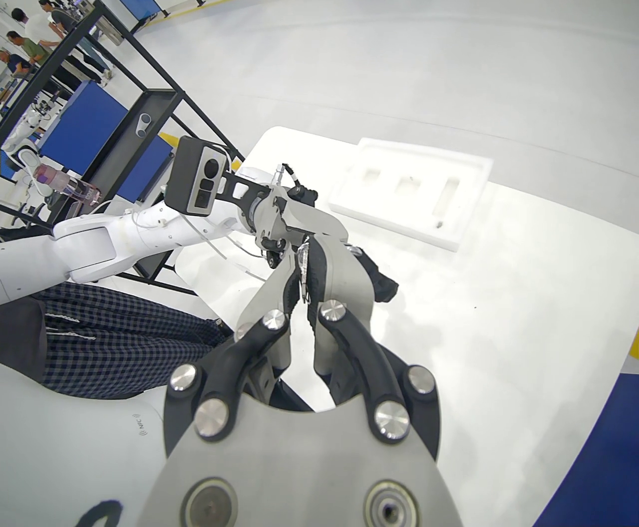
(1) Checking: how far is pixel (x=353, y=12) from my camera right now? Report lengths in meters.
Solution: 1.99m
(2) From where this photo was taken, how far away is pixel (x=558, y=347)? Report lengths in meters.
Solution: 0.36m
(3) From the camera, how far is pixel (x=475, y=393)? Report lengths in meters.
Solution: 0.39m
